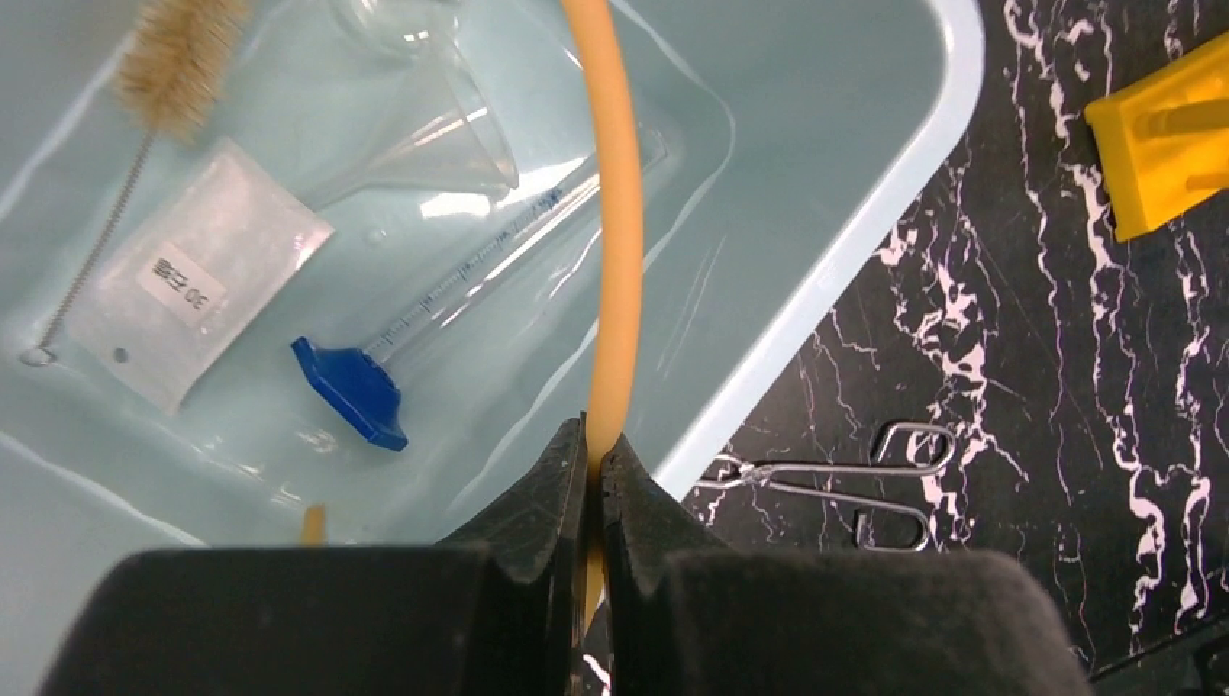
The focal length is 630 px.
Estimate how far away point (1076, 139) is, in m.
0.34
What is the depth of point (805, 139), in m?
0.20
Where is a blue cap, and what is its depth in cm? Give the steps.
Position in the image: (344, 373)
Opposite edges: (316, 346), (405, 436)
Size in pixels = sqrt((405 - 316)^2 + (436 - 346)^2) = 127 px
True size: about 4.7 cm
Distance from the camera = focal length * true size / size in pixels = 630 * 4.7 / 127 = 23.3 cm
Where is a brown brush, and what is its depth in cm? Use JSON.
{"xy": [173, 68], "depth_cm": 19.3}
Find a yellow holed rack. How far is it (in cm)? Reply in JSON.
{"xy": [1158, 122], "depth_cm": 31.5}
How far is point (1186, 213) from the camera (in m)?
0.36
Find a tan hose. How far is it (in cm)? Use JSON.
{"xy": [616, 399], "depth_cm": 11.6}
